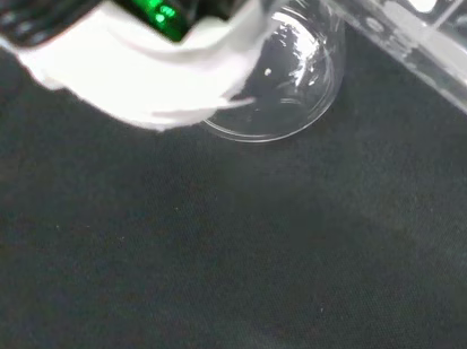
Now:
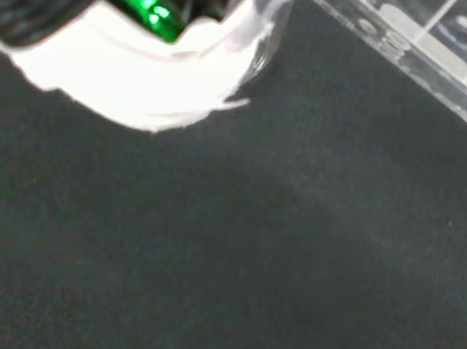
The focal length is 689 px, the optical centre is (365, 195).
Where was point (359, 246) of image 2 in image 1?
[442, 269]
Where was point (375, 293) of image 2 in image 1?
[466, 317]
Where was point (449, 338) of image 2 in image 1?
out of view
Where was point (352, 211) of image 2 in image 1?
[431, 233]
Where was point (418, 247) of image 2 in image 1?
out of view
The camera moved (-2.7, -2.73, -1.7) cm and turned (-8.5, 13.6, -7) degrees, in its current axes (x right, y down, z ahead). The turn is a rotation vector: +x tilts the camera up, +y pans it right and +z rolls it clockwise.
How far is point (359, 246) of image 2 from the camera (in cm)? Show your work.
Same point in image 1: (442, 269)
Lens distortion: small
Corrected for the turn = (442, 269) rotated by (8.5, -13.6, 7) degrees = (274, 165)
Disparity in x = 274 - 359 = -85 px
Pixels from centre = 274 - 365 = -91 px
Depth = (focal length * move right - pixels from centre * move ahead) / disparity = (689 * (-2.7) - (-91) * (-1.7)) / (-85) = (-1860.3 - 154.7) / (-85) = -2015 / (-85) = 23.7 cm
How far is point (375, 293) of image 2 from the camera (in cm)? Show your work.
Same point in image 1: (466, 317)
Lens distortion: small
Corrected for the turn = (466, 317) rotated by (8.5, -13.6, 7) degrees = (292, 214)
Disparity in x = 292 - 375 = -83 px
Pixels from centre = 292 - 365 = -73 px
Depth = (focal length * move right - pixels from centre * move ahead) / disparity = (689 * (-2.7) - (-73) * (-1.7)) / (-83) = (-1860.3 - 124.1) / (-83) = -1984.4 / (-83) = 23.9 cm
